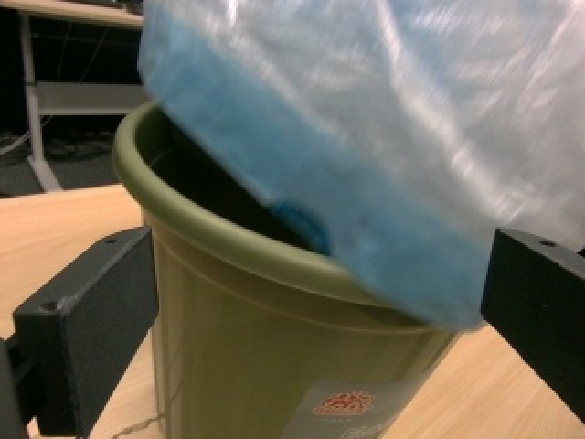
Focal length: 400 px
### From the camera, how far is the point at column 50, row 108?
Estimated at 1737 millimetres.

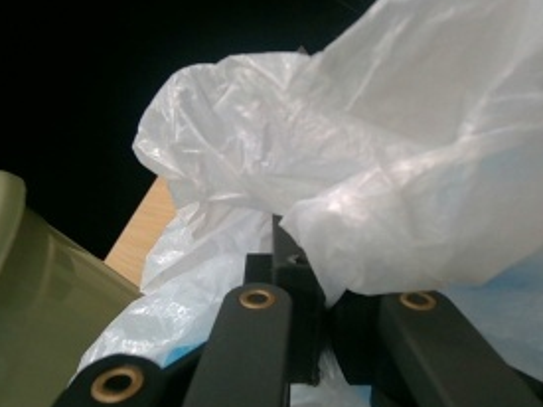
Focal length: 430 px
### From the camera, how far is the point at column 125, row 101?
Estimated at 1101 millimetres.

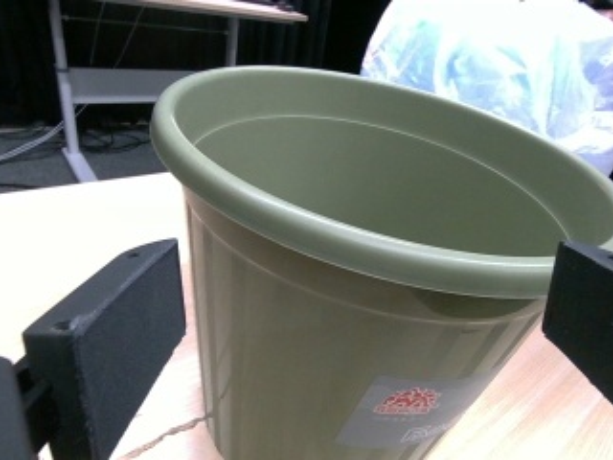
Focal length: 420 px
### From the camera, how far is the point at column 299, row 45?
Estimated at 2123 millimetres.

